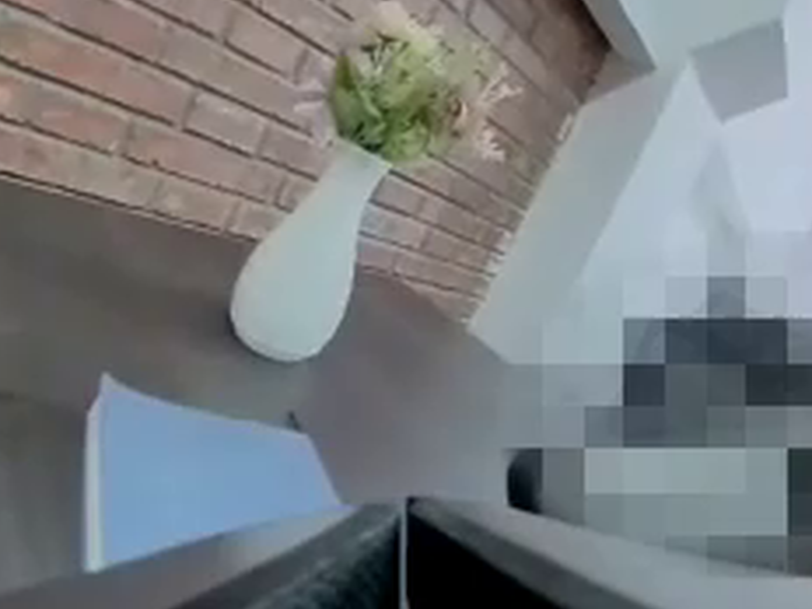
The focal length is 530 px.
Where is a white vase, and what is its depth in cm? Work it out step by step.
Location: (295, 285)
Opposite edges: (267, 234), (351, 268)
Span in pixels = √((351 − 267)² + (268 − 234)²) = 91 px
True span ≈ 8.2 cm
Depth = focal length × true span / span in pixels = 530 × 8.2 / 91 = 47.8 cm
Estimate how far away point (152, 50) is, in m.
0.582
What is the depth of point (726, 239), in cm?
255.3
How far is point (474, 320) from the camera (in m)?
1.317
